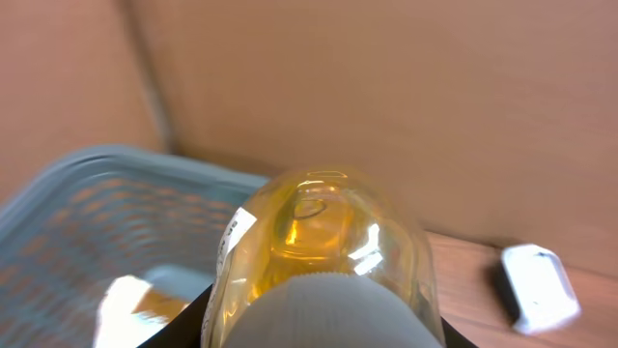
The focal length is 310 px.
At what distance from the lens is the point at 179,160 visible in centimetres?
38.6

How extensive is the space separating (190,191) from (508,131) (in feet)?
1.50

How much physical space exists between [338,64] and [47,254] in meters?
0.44

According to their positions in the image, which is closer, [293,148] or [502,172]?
[502,172]

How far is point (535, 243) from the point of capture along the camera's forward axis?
0.62 meters

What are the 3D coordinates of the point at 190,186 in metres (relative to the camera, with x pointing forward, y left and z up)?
(0.384, 0.146, -0.014)

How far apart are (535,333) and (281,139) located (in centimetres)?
56.9

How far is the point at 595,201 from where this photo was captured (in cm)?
51.0

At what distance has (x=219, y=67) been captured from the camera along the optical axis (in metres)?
0.53

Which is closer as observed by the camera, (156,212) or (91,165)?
(91,165)

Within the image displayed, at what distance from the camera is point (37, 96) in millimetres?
449

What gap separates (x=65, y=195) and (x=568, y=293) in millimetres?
758

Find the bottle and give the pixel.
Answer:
(319, 232)

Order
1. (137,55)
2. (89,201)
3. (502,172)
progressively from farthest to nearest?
(137,55) > (502,172) > (89,201)

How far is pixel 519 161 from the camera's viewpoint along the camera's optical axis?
494 millimetres

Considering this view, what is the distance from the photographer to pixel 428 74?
436 mm

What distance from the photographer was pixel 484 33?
1.241ft

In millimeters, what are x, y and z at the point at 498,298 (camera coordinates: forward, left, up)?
(579, -352, -230)
